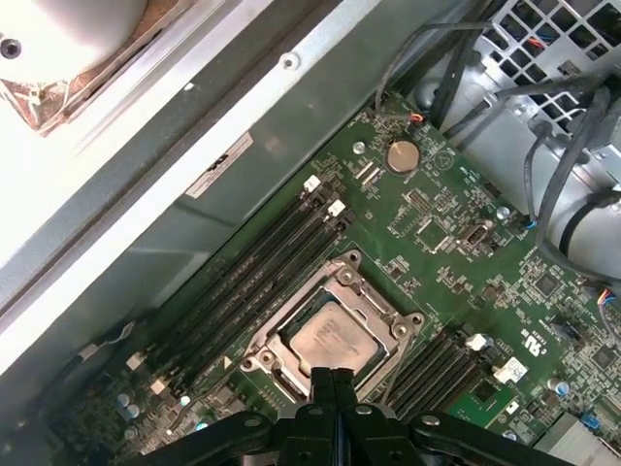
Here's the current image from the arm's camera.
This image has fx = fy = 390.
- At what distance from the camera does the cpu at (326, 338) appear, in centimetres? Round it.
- The estimated depth of the cpu at (326, 338) from the camera is 23 cm.
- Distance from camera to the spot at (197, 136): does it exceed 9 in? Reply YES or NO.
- NO.
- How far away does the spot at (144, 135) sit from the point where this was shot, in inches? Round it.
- The estimated depth of the spot at (144, 135) from the camera is 4 in.
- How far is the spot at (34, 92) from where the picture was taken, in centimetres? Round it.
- The z-distance from the camera to the spot at (34, 92) is 26 cm.
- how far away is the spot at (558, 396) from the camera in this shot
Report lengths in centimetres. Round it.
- The z-distance from the camera to the spot at (558, 396) is 24 cm.
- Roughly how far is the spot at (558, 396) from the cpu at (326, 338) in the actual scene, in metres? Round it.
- In the real scene, the spot at (558, 396) and the cpu at (326, 338) are separated by 0.15 m, point to point.
